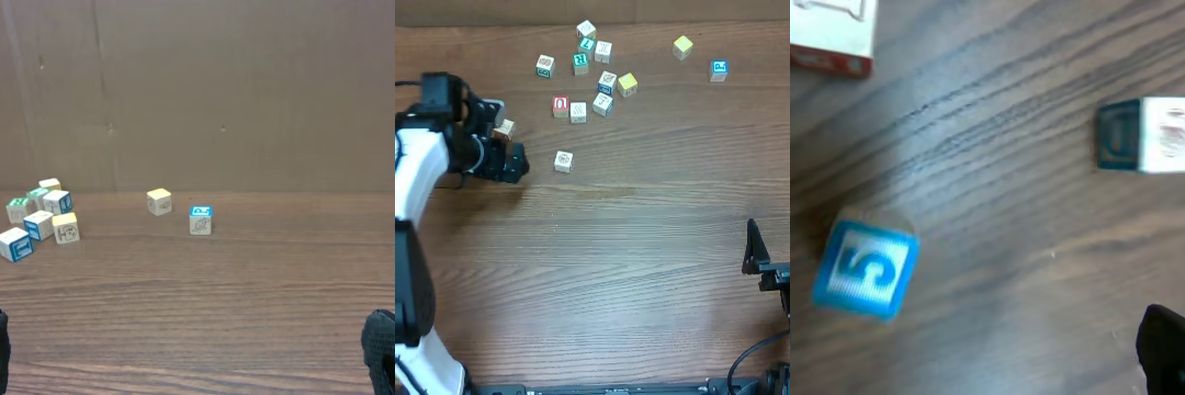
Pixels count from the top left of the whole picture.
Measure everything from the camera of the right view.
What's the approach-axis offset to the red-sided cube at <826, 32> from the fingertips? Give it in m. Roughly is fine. Estimated 0.05 m.
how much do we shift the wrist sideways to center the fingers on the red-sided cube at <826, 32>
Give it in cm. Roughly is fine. I'd say 4 cm to the left.
